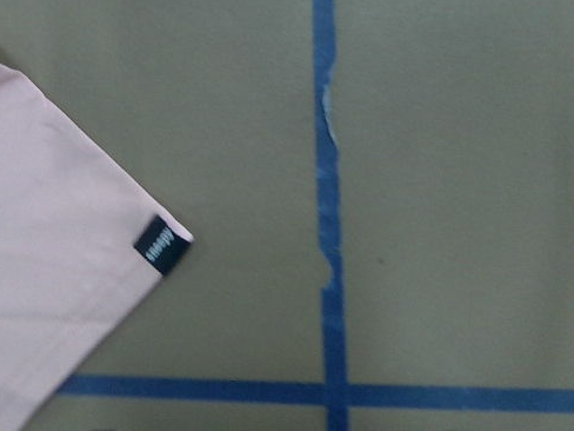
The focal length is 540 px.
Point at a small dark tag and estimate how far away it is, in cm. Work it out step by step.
Position in the image: (160, 245)
Opposite edges: (145, 231), (178, 261)
Apparent size = √((178 - 145)² + (261 - 231)²) = 45 px
Actual size ≈ 2.0 cm
Distance from the camera = focal length × actual size / apparent size = 540 × 2.0 / 45 = 24.0 cm
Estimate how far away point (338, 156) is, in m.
0.237
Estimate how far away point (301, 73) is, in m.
0.240
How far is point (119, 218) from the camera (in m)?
0.251
